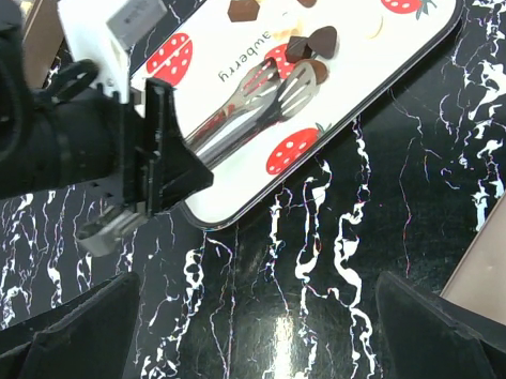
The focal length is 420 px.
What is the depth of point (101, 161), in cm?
28.4
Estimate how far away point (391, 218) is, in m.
0.385
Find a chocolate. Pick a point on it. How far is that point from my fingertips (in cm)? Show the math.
Where the fingertips would meet: at (256, 283), depth ~ 14.9 cm
Chocolate: at (241, 10), depth ~ 49.6 cm
Forward = object depth - fingertip depth = 49.6 - 14.9 = 34.7 cm
Right of the fingertips ~ -2.2 cm
Down from the fingertips ~ -27.9 cm
Total distance = sqrt(forward**2 + right**2 + down**2) = sqrt(34.7**2 + (-2.2)**2 + (-27.9)**2) = 44.6 cm
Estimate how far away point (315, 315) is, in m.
0.395
